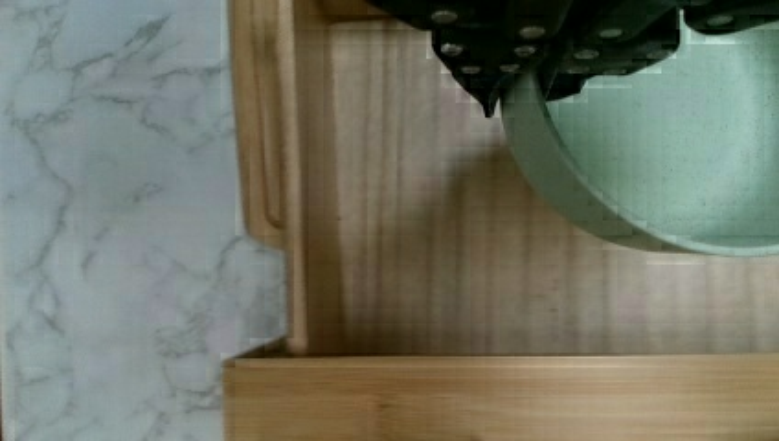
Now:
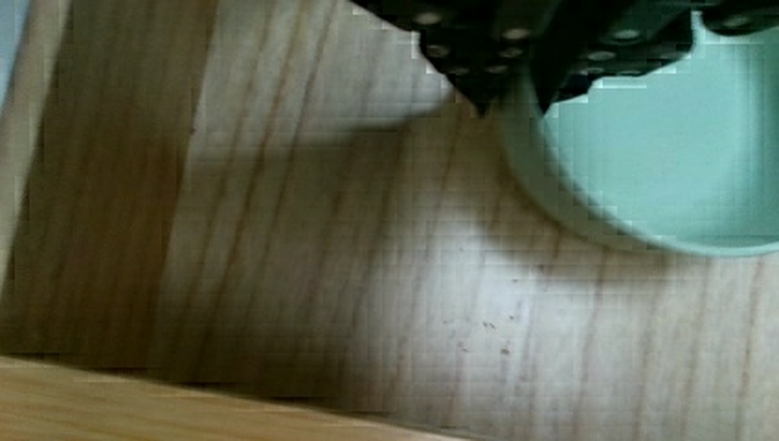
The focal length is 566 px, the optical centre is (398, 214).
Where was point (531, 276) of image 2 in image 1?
[561, 262]
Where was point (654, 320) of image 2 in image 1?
[643, 271]
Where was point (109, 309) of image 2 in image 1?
[330, 330]
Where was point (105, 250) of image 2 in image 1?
[324, 301]
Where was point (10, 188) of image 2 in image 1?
[296, 287]
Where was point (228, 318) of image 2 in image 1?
[385, 321]
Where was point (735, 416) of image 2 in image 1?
[708, 320]
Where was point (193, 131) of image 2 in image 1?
[340, 218]
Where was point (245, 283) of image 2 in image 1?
[389, 300]
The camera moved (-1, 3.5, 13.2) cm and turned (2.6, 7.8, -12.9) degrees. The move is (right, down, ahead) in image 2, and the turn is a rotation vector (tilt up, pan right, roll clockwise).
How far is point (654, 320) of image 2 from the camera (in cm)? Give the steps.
Match in image 1: (643, 271)
Lens distortion: small
Corrected for the turn = (643, 271) rotated by (-2.6, -7.8, 12.9) degrees = (538, 337)
Disparity in x = 538 - 654 = -116 px
Pixels from centre = 538 - 398 = 140 px
Depth = (focal length × move right - pixels from centre × move ahead) / disparity = (566 × (-1) - 140 × 13.2) / (-116) = (-566 - 1848) / (-116) = -2414 / (-116) = 20.8 cm
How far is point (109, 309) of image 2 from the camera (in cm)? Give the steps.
Match in image 1: (330, 330)
Lens distortion: small
Corrected for the turn = (330, 330) rotated by (-2.6, -7.8, 12.9) degrees = (221, 333)
Disparity in x = 221 - 109 = 112 px
Pixels from centre = 221 - 398 = -177 px
Depth = (focal length × move right - pixels from centre × move ahead) / disparity = (566 × (-1) - (-177) × 13.2) / 112 = (-566 - (-2336.4)) / 112 = 1770.4 / 112 = 15.8 cm
